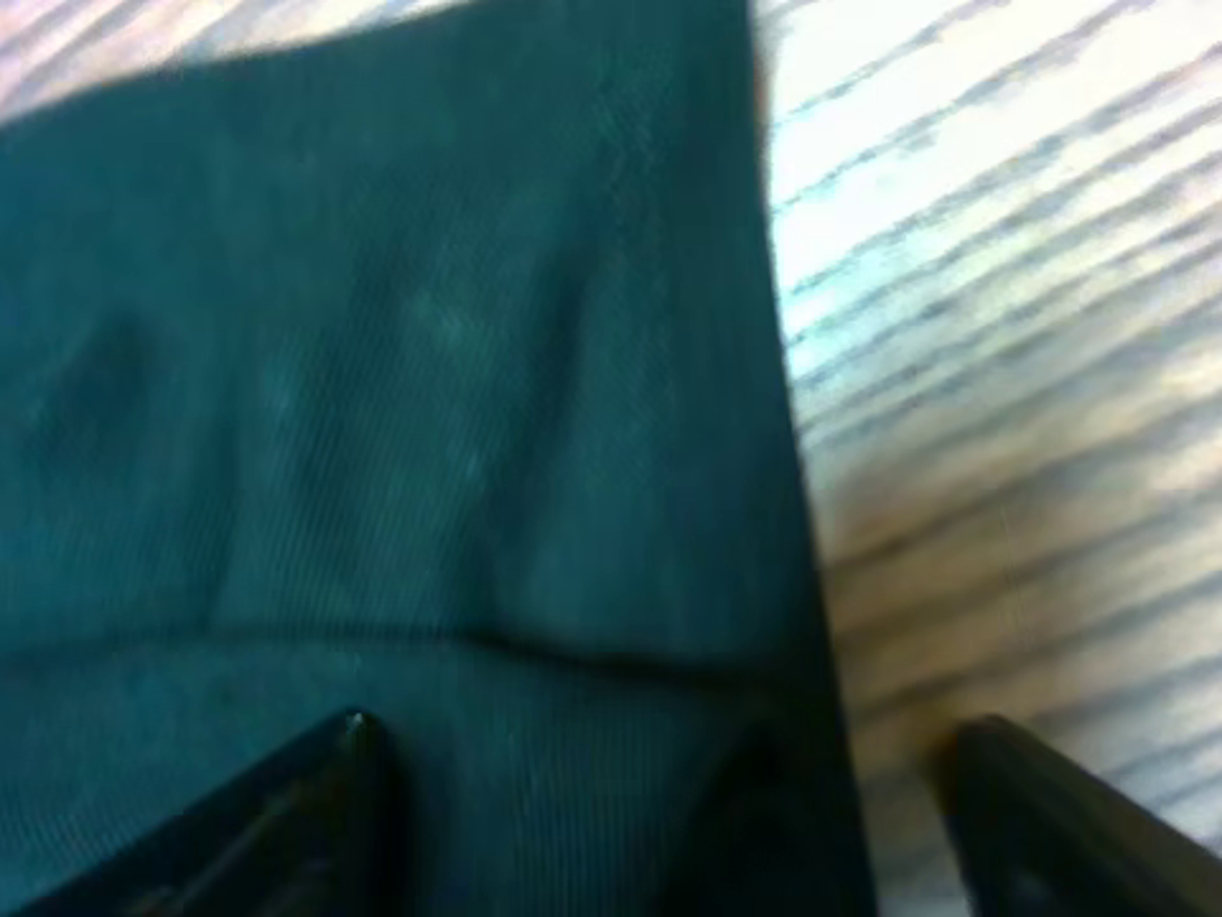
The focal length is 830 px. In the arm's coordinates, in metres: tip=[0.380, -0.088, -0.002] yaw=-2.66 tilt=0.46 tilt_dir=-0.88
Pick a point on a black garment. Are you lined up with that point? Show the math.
Black garment: pixel (324, 424)
Spot straight below the gripper: (669, 736)
Gap right in the picture ≈ -0.046 m
Gap up in the picture ≈ 0.039 m
Picture right, in the arm's axes = (cos(yaw), sin(yaw)) = (cos(-2.66), sin(-2.66)) = (-0.886, -0.463)
Picture up, in the arm's axes = (-sin(yaw), cos(yaw)) = (0.463, -0.886)
Move = gap right × picture right + gap up × picture up = -0.046 × (-0.886, -0.463) + 0.039 × (0.463, -0.886) = (0.059, -0.013) m
New position = tip + move = (0.380, -0.088) + (0.059, -0.013) = (0.439, -0.101) m
Distance to move = √(0.059² + (-0.013)²) = 0.060 m
Lined up (within 0.02 m)? 0.060 ≥ 0.02, so no
